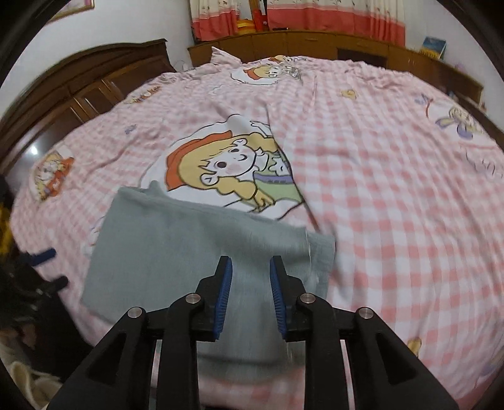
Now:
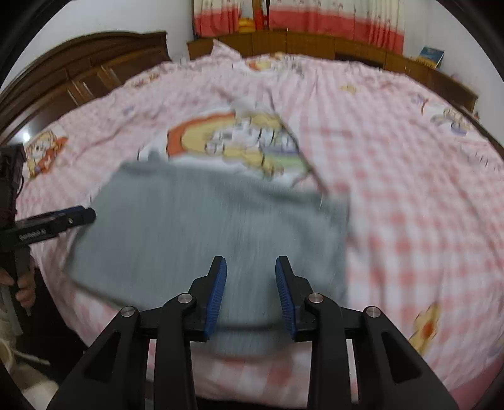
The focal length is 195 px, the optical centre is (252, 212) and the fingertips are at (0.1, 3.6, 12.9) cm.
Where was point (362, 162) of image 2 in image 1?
[356, 186]
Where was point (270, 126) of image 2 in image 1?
[266, 147]
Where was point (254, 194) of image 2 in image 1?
[244, 229]
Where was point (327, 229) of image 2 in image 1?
[313, 265]
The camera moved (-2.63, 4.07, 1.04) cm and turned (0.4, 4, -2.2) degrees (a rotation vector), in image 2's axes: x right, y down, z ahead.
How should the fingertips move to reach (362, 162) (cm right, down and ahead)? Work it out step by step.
Match in image 1: (356, 186)
Lens distortion: too large to triangulate
Depth ≈ 23.6 cm
Right of the camera ≈ 15.4 cm
Down from the camera ≈ -7.1 cm
From the fingertips = (right, down, depth) - fingertips = (15.4, -7.1, 23.6) - (0.1, 3.6, 12.9) = (15.3, -10.7, 10.7) cm
Would closing now pinch that exact spot? no
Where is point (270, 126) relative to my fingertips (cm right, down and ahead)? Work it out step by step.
Match in image 1: (266, 147)
Lens distortion: too large to triangulate
Depth ≈ 30.8 cm
Right of the camera ≈ 3.1 cm
Down from the camera ≈ -14.6 cm
From the fingertips = (right, down, depth) - fingertips = (3.1, -14.6, 30.8) - (0.1, 3.6, 12.9) = (3.0, -18.2, 17.9) cm
Would closing now pinch that exact spot? no
